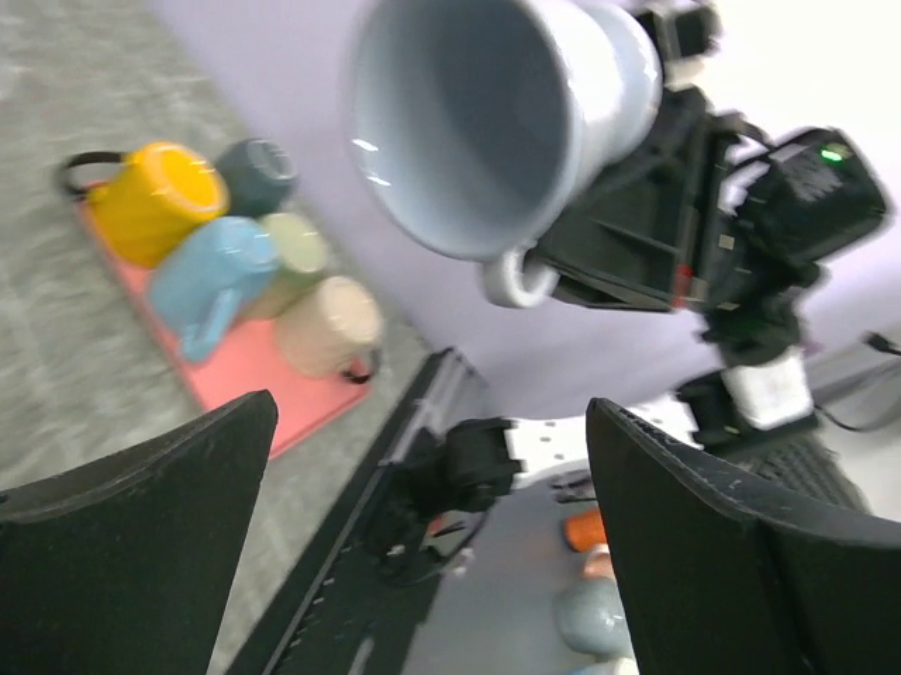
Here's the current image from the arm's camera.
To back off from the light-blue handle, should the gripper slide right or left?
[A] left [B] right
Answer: [B] right
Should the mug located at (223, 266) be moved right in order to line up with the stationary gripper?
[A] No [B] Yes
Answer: [B] Yes
